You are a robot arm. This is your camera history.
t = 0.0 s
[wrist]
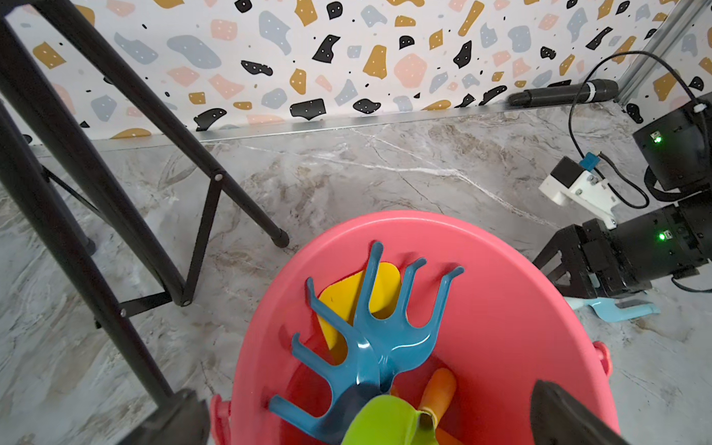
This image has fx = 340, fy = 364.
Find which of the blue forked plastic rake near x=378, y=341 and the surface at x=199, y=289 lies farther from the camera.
the surface at x=199, y=289
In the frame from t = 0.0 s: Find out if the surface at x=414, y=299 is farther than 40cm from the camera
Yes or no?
no
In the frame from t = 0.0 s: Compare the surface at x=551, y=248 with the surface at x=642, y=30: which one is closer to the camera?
the surface at x=551, y=248
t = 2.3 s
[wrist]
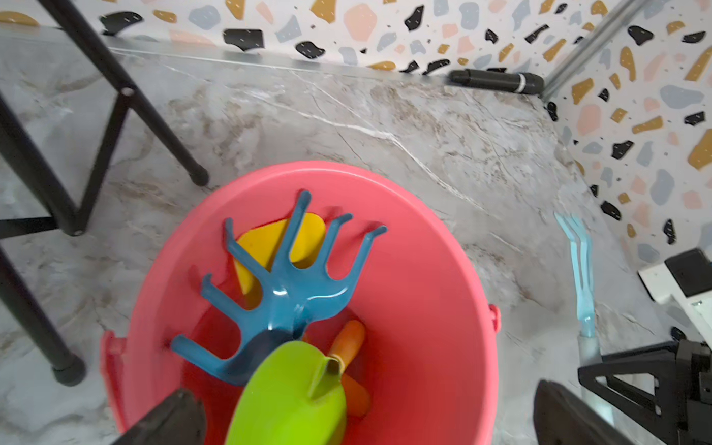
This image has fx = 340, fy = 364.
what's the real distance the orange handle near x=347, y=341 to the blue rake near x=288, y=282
9.3cm
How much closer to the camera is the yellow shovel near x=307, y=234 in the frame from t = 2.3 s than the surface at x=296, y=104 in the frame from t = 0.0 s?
25.9cm
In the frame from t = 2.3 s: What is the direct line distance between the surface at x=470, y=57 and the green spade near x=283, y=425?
63.8cm
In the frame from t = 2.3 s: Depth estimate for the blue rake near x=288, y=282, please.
26.2cm
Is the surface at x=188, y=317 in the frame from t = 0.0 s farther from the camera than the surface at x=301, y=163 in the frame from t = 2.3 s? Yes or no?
yes
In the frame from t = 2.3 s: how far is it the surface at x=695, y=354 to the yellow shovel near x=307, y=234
32.3cm
